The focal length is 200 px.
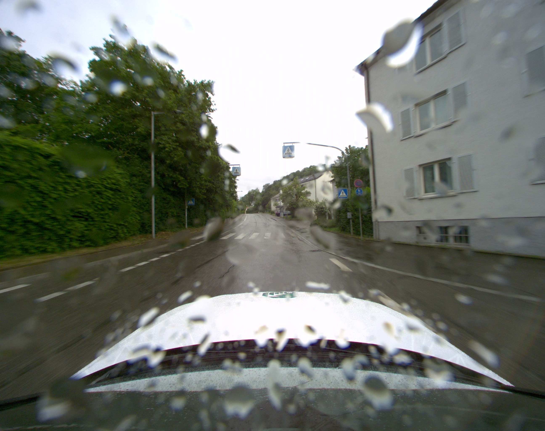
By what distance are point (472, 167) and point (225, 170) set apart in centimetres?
1553

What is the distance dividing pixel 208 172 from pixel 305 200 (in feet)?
106

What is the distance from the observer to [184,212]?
18.5 meters

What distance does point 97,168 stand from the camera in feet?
30.4

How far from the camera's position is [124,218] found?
10319 millimetres

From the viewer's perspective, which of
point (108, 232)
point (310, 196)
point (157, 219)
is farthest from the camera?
point (310, 196)

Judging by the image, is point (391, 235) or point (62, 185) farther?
point (391, 235)

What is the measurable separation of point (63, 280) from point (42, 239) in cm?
345

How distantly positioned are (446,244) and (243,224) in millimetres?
24279

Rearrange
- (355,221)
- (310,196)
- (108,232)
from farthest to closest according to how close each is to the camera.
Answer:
(310,196) > (355,221) > (108,232)

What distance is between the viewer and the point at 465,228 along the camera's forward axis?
7.85m

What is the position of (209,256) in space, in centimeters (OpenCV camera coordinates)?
(-254, 158, 771)

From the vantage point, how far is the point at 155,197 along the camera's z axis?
13.5 meters

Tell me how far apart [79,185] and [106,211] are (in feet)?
4.98

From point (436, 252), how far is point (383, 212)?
3.44 m

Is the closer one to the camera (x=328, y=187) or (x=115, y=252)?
(x=115, y=252)

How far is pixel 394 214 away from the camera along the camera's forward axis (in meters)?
9.91

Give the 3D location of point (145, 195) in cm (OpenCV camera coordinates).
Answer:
(-831, -115, 1291)

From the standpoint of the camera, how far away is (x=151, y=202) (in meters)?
13.4

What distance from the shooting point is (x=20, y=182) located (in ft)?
21.2

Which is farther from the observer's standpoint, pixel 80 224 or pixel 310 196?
pixel 310 196

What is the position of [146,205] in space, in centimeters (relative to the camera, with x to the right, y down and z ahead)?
(-814, -54, 1283)

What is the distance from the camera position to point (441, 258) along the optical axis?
21.3 feet
